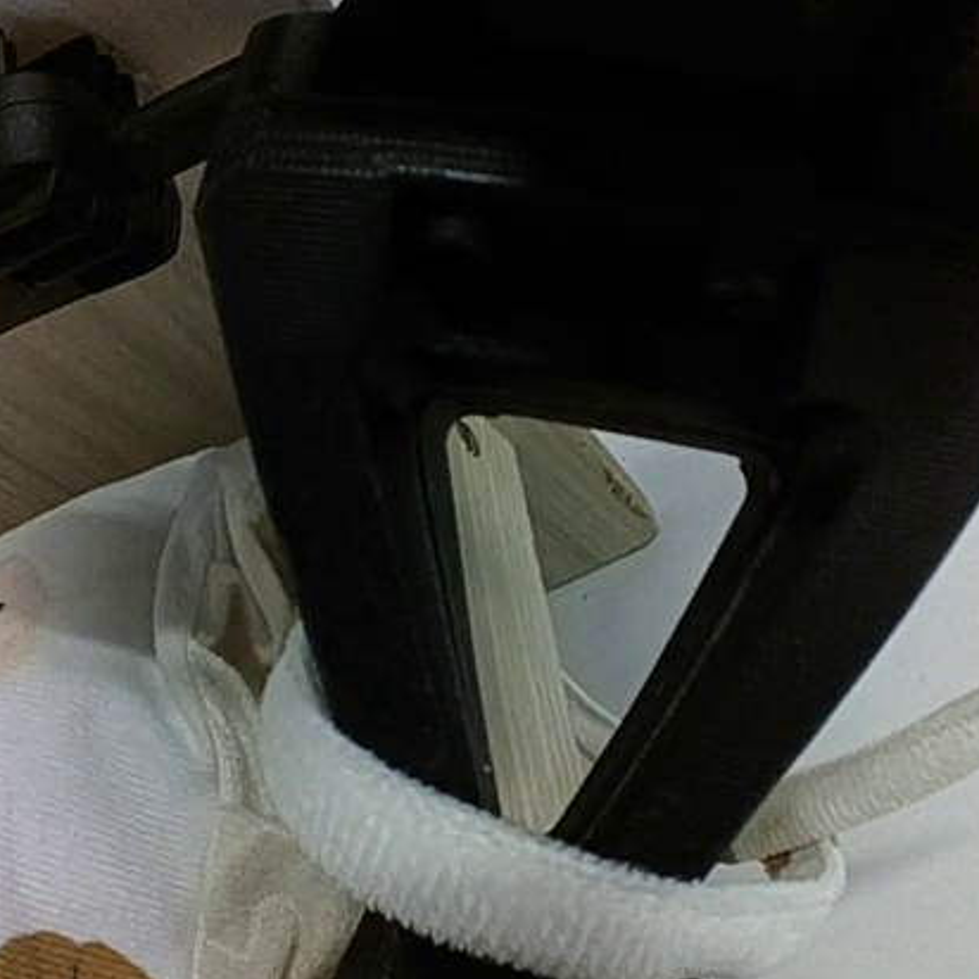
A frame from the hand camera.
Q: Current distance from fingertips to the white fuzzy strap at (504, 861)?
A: 3.9cm
